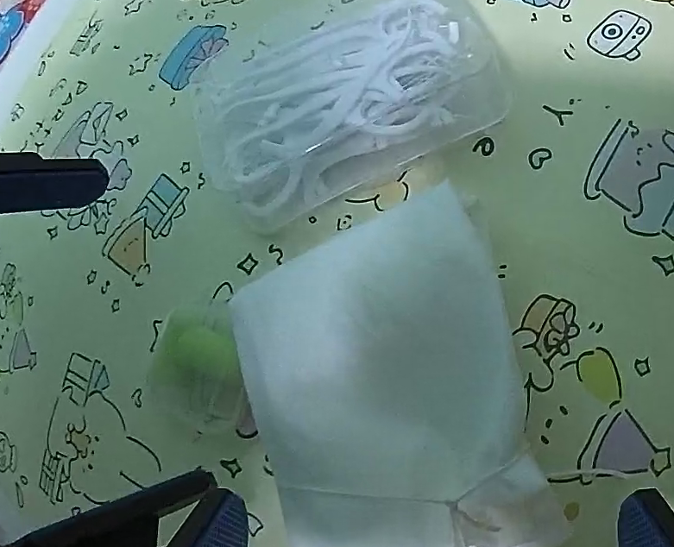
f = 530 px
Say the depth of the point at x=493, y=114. Depth: 14.1 centimetres.
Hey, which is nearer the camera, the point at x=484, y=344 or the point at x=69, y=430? The point at x=484, y=344, by the look of it.
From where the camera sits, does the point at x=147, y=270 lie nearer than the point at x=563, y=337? nope
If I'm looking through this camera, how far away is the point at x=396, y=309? Its depth is about 12.1 centimetres.
